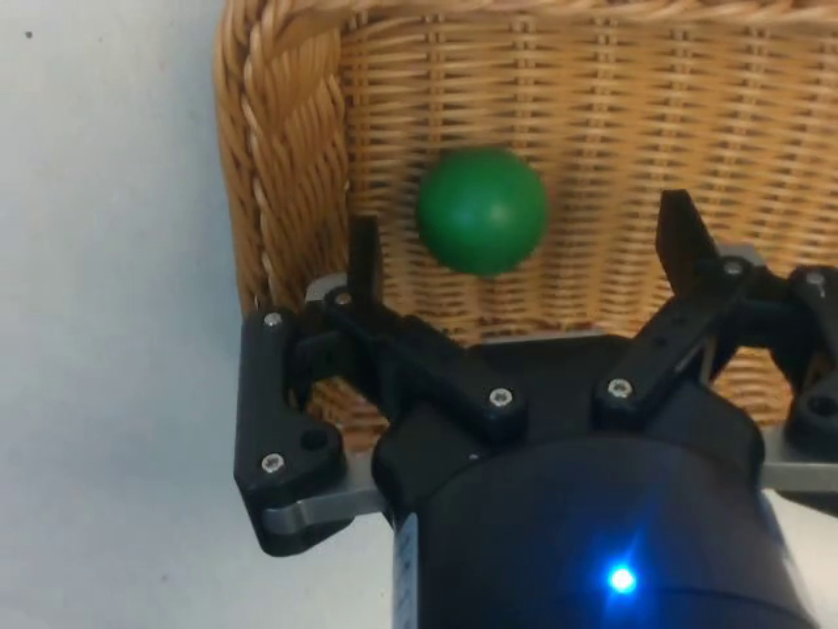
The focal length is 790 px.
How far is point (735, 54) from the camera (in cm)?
26.3
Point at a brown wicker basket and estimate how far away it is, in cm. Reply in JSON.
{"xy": [290, 144], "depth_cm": 24.1}
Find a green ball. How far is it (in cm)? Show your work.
Pixel: (483, 209)
Endpoints: (415, 212), (546, 212)
Size in pixels = 546 - 415 = 131 px
Real size ≈ 4.5 cm
Depth = focal length × real size / size in pixels = 790 × 4.5 / 131 = 27.1 cm
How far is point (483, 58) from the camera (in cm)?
25.9
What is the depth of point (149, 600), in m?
0.491
